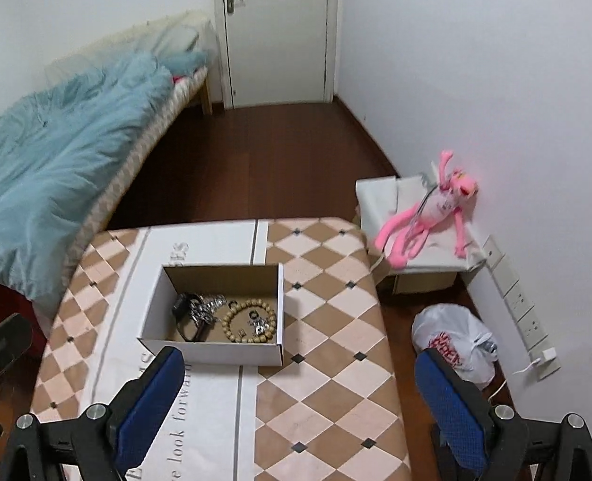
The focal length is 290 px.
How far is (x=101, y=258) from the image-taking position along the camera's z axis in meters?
0.495

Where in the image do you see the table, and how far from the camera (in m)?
(329, 401), 0.321 m

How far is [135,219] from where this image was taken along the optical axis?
4.209ft

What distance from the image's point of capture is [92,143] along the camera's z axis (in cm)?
65.3

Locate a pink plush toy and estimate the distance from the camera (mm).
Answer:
[428, 216], 868 mm

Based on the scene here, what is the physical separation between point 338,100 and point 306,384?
2.382 meters

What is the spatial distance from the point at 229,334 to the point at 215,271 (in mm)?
91

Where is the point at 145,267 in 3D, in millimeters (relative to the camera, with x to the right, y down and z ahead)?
(-273, 45, 478)

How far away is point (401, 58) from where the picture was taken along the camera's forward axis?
1.085 m

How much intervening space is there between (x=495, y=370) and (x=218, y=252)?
0.847 metres

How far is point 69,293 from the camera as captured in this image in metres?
0.431

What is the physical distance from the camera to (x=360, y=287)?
1.461ft

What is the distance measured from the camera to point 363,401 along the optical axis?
0.318 meters

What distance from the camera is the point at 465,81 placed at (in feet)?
2.338

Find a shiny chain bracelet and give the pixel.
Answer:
(206, 306)

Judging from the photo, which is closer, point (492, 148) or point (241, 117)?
point (492, 148)

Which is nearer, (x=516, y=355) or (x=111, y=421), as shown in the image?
(x=111, y=421)

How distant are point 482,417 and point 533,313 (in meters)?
0.752

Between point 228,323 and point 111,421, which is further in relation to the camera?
point 228,323

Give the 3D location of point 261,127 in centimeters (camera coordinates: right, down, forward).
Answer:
(-24.5, -80.2, 195.7)
